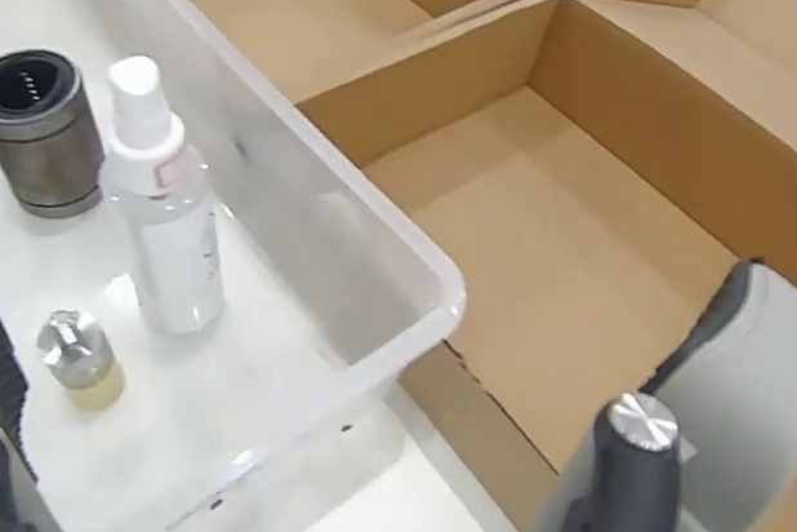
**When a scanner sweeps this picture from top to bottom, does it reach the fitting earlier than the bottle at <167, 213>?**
no

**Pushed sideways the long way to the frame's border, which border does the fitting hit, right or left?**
right

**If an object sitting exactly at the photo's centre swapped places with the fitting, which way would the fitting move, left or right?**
right

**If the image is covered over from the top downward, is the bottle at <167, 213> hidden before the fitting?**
yes

